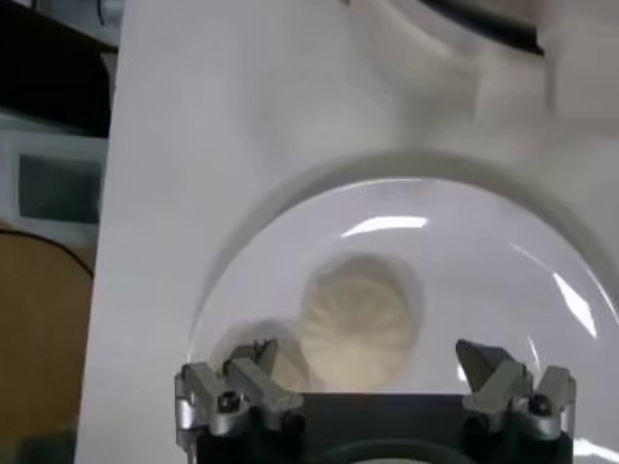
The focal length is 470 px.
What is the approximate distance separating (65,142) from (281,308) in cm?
77.7

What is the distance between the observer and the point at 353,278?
0.329 meters

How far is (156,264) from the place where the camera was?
0.372m

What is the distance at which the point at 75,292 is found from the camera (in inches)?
47.43

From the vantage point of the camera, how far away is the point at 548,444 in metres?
0.136

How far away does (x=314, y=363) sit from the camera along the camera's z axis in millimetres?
316

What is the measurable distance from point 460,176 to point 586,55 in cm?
19.3

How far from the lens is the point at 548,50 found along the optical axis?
0.520 feet

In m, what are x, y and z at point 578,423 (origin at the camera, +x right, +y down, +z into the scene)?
(0.191, 0.136, 0.316)

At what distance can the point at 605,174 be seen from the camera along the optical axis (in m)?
0.327

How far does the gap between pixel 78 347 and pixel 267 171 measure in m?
1.053

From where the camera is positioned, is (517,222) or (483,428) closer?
(483,428)

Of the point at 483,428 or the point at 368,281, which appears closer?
the point at 483,428

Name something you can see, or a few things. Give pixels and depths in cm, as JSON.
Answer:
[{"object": "plate", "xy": [542, 279], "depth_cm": 31.6}]

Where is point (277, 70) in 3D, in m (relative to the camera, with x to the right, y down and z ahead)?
(-0.024, -0.124, 0.365)

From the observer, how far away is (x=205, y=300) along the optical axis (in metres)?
0.365

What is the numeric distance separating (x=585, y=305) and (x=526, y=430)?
0.208m

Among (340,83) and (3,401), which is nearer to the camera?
(340,83)
